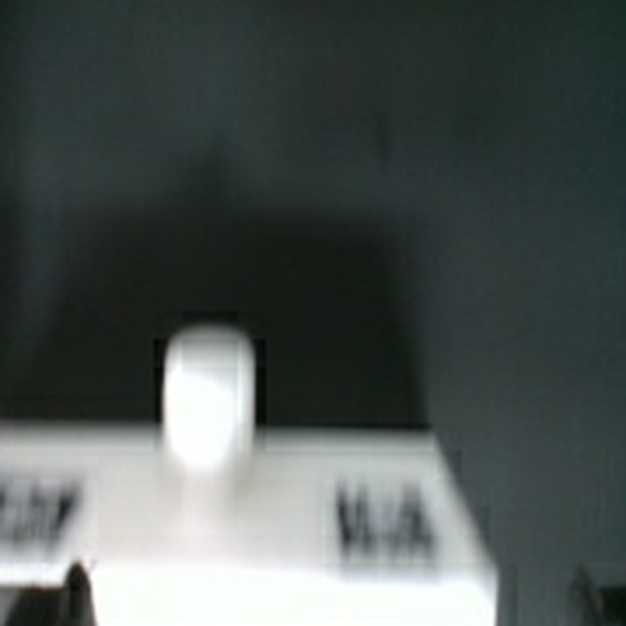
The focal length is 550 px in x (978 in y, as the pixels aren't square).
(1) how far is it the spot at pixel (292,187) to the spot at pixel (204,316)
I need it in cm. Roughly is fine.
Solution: 3 cm
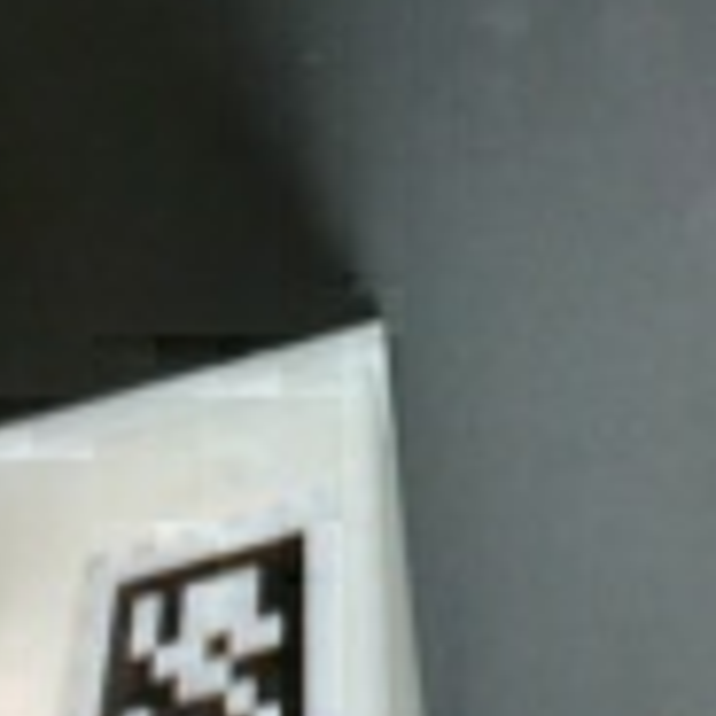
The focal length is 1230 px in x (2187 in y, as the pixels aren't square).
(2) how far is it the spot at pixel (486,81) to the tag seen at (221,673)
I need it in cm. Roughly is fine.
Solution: 5 cm
